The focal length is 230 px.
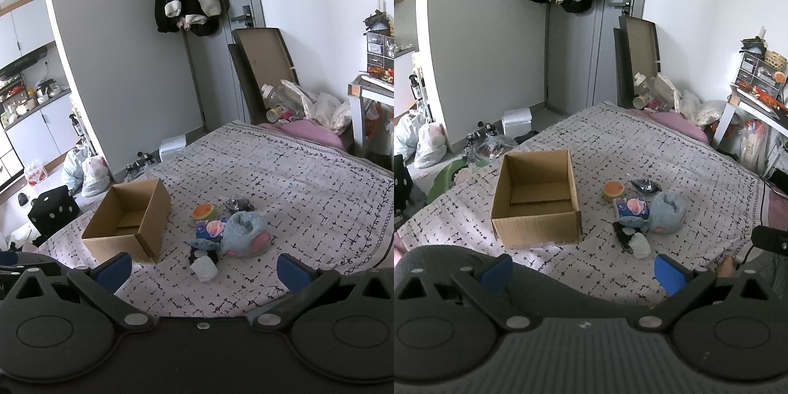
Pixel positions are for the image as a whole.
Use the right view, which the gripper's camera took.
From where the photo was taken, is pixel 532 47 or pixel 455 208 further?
pixel 532 47

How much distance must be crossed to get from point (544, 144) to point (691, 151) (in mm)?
480

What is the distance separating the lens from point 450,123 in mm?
1199

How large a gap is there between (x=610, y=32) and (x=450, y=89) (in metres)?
1.044

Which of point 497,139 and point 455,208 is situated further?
point 497,139

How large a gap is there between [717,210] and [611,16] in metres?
1.277

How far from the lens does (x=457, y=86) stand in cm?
108.9

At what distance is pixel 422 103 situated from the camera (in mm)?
1196

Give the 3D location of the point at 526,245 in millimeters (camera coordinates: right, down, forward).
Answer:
(-120, 90, 404)

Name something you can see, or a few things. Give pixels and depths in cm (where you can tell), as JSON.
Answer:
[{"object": "small white box", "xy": [517, 121], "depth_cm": 138.9}, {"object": "white desk", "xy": [787, 125]}]

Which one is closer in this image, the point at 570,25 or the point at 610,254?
the point at 610,254

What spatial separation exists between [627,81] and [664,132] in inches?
13.62

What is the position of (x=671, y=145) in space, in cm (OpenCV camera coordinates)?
(26.8, -17.1, 71.0)

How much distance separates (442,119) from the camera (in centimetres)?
114.8

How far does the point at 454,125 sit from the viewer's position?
1227mm

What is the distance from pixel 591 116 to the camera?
2.624 ft

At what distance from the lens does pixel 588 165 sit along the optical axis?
60.8cm

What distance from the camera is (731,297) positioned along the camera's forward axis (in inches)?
2.53
